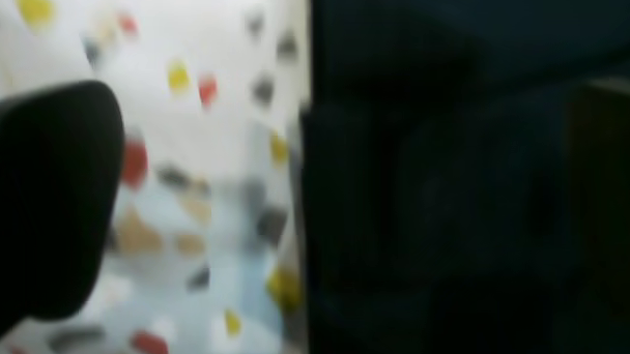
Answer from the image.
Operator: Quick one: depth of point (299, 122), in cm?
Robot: Depth: 16.2 cm.
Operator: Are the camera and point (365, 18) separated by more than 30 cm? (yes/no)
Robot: no
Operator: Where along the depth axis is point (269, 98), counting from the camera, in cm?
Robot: I'd say 16.2 cm.
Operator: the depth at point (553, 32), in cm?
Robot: 14.5 cm or so.
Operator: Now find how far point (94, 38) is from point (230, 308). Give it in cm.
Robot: Roughly 9.1 cm.
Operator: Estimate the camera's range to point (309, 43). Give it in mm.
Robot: Around 156 mm.
